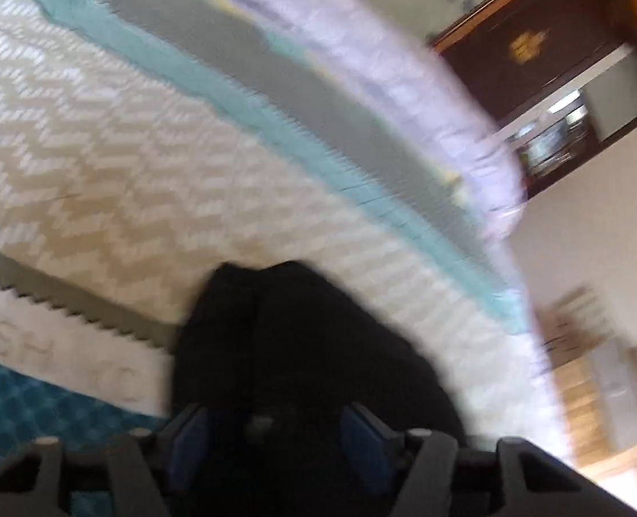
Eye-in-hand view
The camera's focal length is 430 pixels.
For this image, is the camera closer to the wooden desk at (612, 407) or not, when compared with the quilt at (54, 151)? No.
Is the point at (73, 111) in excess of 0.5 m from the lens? No.
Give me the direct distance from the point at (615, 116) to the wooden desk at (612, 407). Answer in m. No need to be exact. 1.89
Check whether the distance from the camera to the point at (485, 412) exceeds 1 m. No.
